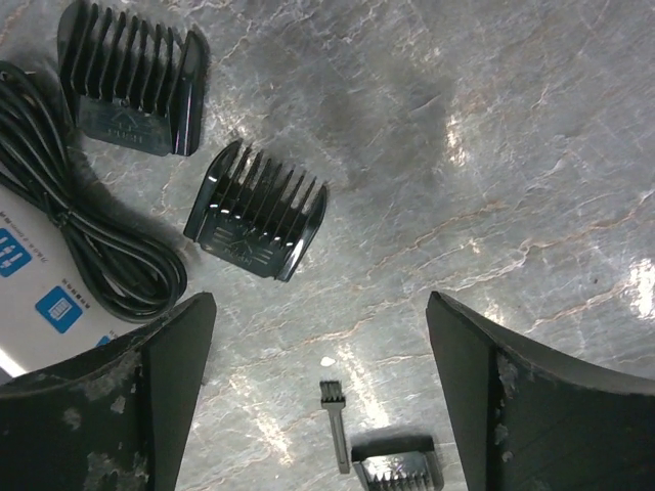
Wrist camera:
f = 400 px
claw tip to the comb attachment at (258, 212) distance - 4 centimeters
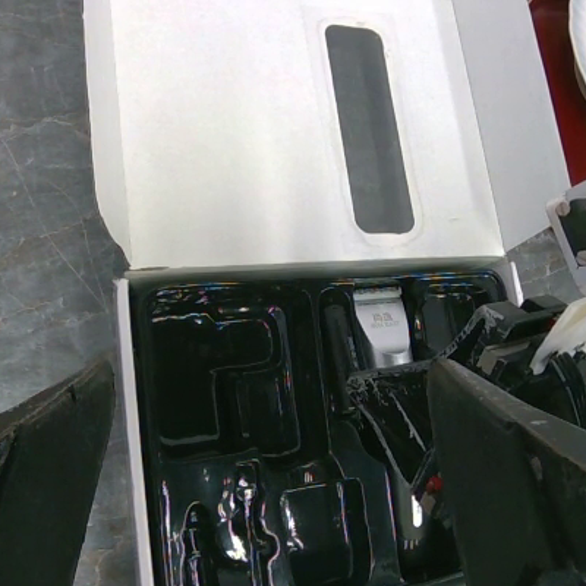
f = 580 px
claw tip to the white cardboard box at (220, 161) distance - 22 centimeters
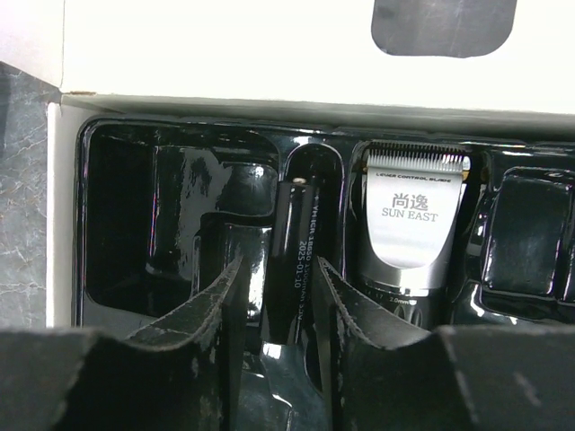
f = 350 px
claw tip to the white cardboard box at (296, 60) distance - 8 centimeters
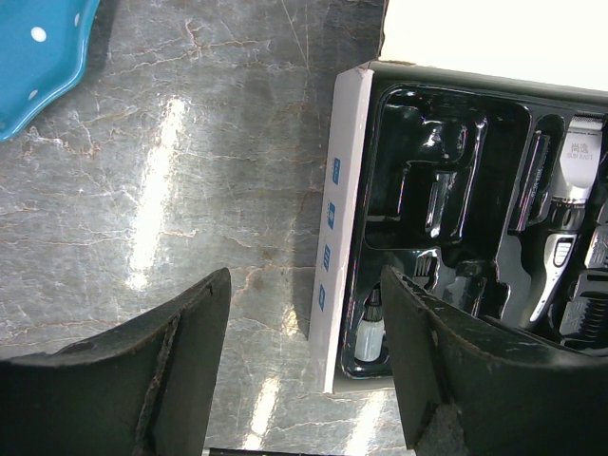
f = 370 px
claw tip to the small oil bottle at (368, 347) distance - 13 centimeters
